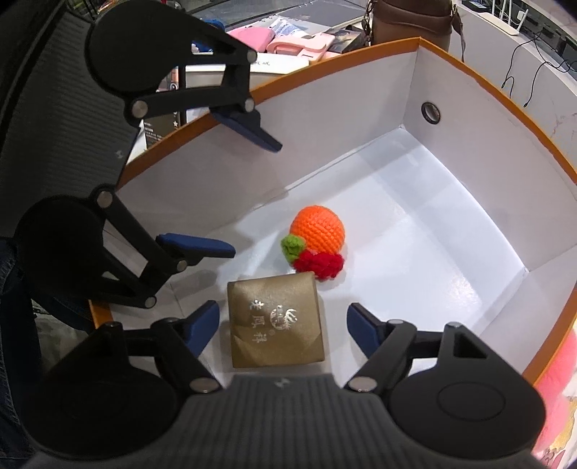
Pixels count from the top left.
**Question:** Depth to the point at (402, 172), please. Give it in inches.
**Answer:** I'd estimate 10.1 in.

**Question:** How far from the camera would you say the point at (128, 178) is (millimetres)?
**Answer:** Approximately 167 mm.

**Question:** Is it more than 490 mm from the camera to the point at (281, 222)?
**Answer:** no

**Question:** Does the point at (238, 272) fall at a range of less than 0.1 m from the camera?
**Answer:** no

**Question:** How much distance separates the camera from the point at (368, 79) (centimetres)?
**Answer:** I'd say 20.5 cm.

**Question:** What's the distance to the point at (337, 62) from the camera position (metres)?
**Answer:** Close to 0.176 m.

